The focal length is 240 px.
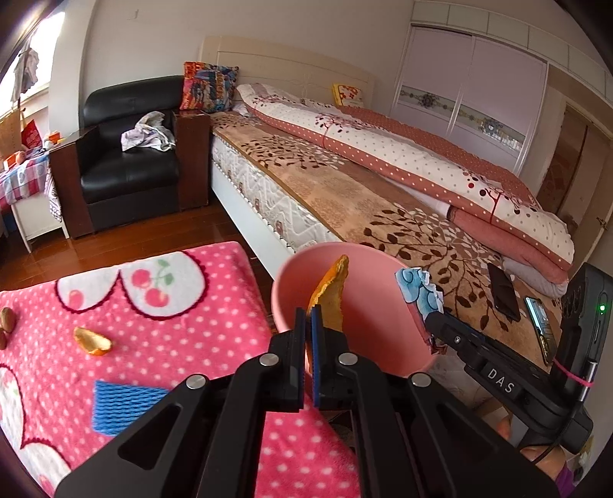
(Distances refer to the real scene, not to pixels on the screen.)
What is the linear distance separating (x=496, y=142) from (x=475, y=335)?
2.641 meters

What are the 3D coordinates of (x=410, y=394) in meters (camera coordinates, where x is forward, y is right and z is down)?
(0.061, 0.034, 0.046)

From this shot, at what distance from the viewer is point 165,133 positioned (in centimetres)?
102.2

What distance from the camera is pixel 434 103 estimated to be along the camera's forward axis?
2.047 m

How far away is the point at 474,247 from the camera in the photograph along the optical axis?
464 millimetres

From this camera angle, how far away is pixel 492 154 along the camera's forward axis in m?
1.717

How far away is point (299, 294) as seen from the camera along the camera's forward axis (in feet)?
1.086

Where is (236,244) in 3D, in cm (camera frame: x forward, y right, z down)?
(33.9, -10.4, -1.1)

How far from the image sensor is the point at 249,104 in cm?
116.7

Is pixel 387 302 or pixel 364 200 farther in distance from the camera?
pixel 364 200

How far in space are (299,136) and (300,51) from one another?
4.323 ft

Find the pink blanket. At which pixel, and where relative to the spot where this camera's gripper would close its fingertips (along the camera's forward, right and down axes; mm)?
[161,329], offset (90, -165, 52)

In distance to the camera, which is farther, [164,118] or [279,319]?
[164,118]

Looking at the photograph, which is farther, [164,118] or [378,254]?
[164,118]

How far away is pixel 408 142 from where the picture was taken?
63.0 centimetres

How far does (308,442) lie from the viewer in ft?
0.520

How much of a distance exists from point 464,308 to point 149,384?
1.462 ft

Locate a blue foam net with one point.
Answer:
(122, 406)

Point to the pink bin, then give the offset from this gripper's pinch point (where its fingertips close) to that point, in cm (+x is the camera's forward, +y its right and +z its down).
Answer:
(356,306), offset (27.9, 8.8, 6.2)

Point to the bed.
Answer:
(345,191)

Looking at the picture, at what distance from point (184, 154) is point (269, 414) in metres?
1.217
